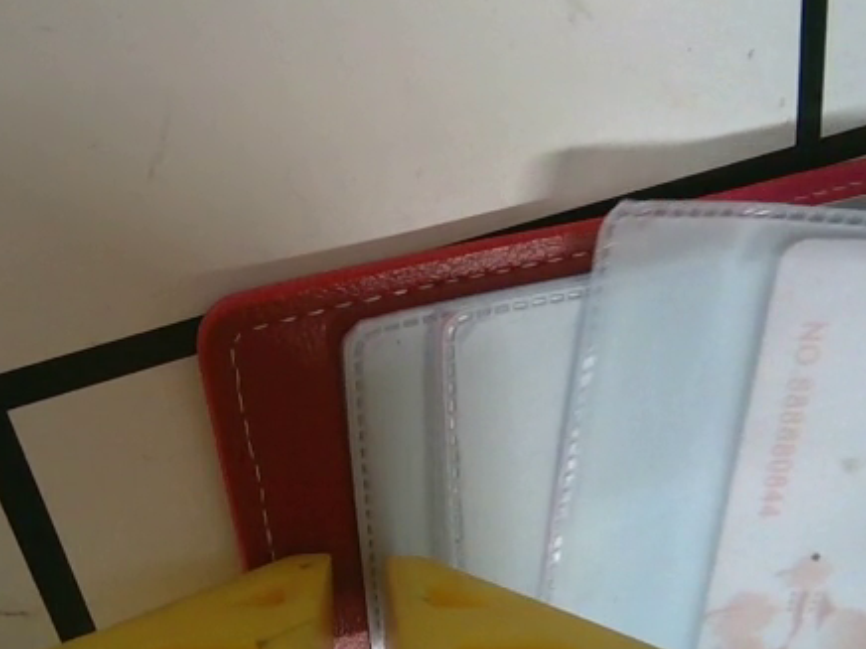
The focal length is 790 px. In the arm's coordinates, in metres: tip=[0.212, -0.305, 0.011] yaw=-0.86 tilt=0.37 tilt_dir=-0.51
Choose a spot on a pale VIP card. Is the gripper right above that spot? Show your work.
Pale VIP card: at (863, 425)
Going straight down, the gripper lands at: (357, 592)
Gap right in the image ≈ 0.065 m
Gap up in the image ≈ 0.015 m
Image right, in the arm's axes = (cos(yaw), sin(yaw)) = (cos(-0.86), sin(-0.86)) = (0.652, -0.758)
Image up, in the arm's axes = (-sin(yaw), cos(yaw)) = (0.758, 0.652)
Move = gap right × image right + gap up × image up = 0.065 × (0.652, -0.758) + 0.015 × (0.758, 0.652) = (0.054, -0.039) m
Target = tip + move = (0.212, -0.305) + (0.054, -0.039) = (0.266, -0.344) m
Length of the move = √(0.054² + (-0.039)²) = 0.067 m
Lined up (within 0.02 m)? 0.067 ≥ 0.02, so no
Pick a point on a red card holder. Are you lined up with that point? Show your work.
Red card holder: at (273, 340)
Going straight down, the gripper lands at: (357, 592)
Gap right in the image ≈ -0.009 m
Gap up in the image ≈ 0.033 m
Image right, in the arm's axes = (cos(yaw), sin(yaw)) = (cos(-0.86), sin(-0.86)) = (0.652, -0.758)
Image up, in the arm's axes = (-sin(yaw), cos(yaw)) = (0.758, 0.652)
Move = gap right × image right + gap up × image up = -0.009 × (0.652, -0.758) + 0.033 × (0.758, 0.652) = (0.019, 0.028) m
Target = tip + move = (0.212, -0.305) + (0.019, 0.028) = (0.231, -0.277) m
Length of the move = √(0.019² + 0.028²) = 0.034 m
Lined up (within 0.02 m)? 0.034 ≥ 0.02, so no
